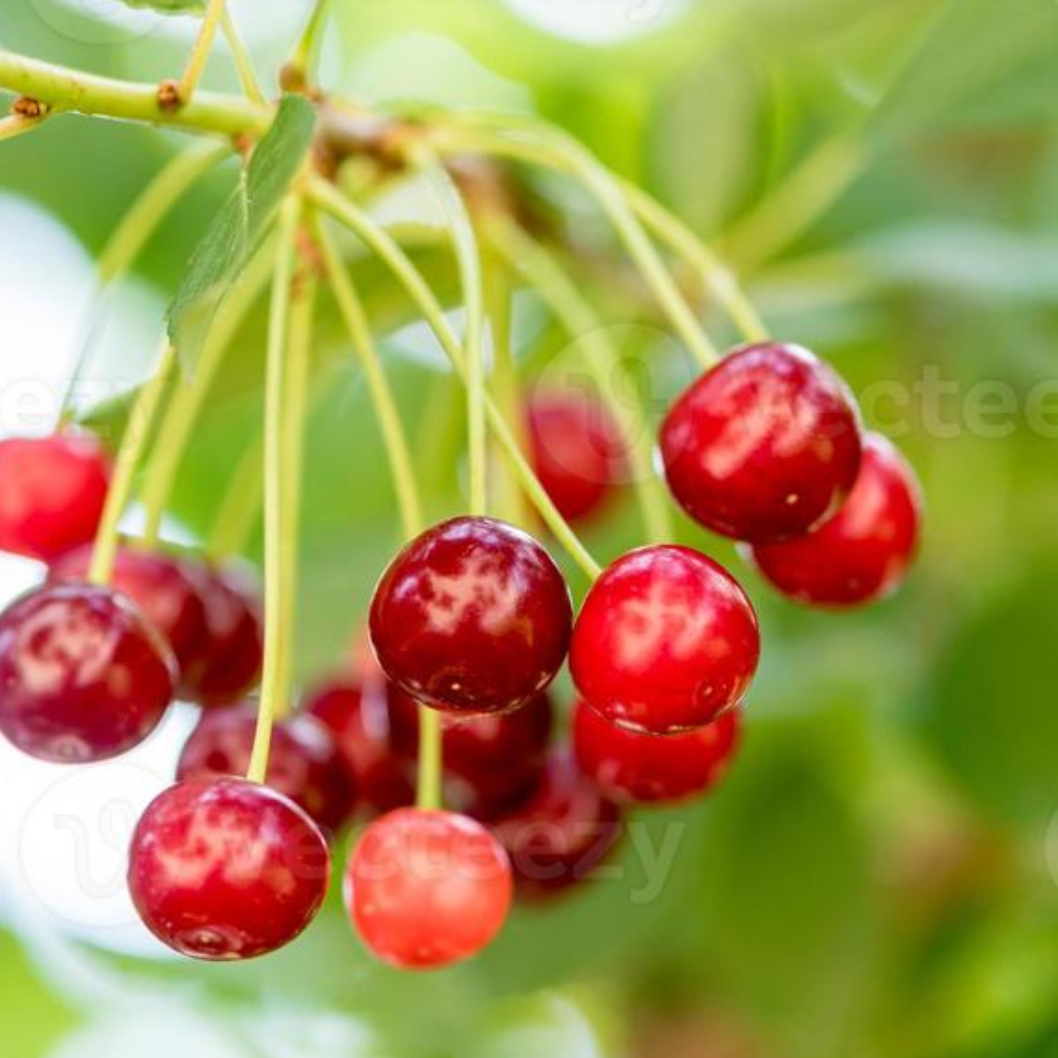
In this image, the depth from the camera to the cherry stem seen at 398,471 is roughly 28.6 centimeters.
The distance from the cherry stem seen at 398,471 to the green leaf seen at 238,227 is 4.4 centimeters.
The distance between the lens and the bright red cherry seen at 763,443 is 26.3 centimeters.
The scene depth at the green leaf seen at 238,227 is 25.0 centimeters.
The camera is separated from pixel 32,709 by 26.9 centimeters.
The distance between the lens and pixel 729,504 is 26.5 centimeters.
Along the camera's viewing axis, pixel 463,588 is 25.2 centimeters out.
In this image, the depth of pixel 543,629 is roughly 25.4 centimeters.
